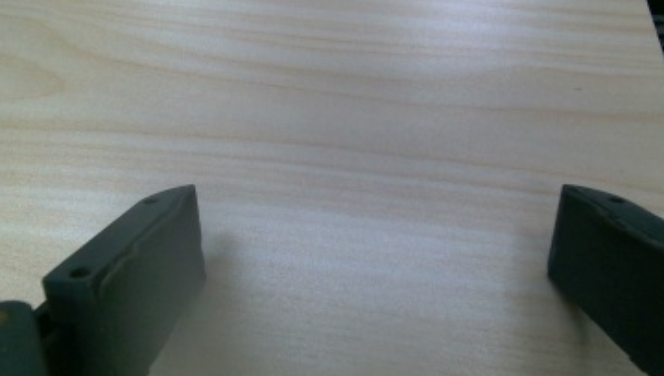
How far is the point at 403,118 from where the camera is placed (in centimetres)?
12.3

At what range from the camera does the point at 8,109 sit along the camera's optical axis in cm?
12.7

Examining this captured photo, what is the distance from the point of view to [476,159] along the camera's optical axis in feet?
0.381

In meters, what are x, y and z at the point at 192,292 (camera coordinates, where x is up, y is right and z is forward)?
(-0.024, -0.032, 0.094)

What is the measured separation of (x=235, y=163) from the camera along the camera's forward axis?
117mm

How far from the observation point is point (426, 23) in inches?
5.55

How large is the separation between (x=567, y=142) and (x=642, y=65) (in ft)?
0.151

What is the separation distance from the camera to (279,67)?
0.133 m

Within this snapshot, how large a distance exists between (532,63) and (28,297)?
0.161 meters

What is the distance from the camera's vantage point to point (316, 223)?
108mm

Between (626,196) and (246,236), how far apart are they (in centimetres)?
10.6

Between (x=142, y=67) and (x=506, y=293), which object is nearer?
(x=506, y=293)

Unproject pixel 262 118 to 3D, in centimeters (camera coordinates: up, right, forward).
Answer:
(2.1, -2.1, 12.4)

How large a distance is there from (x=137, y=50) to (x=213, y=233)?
7.5cm

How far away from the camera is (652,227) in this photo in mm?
66

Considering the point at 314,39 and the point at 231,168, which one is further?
the point at 314,39

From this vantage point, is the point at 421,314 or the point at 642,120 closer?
the point at 421,314

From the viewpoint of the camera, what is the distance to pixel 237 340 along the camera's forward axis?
0.314 ft

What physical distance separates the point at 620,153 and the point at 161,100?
14.1 centimetres

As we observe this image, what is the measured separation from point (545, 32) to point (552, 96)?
0.029m

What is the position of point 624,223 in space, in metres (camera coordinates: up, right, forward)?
(-0.006, 0.051, 0.068)
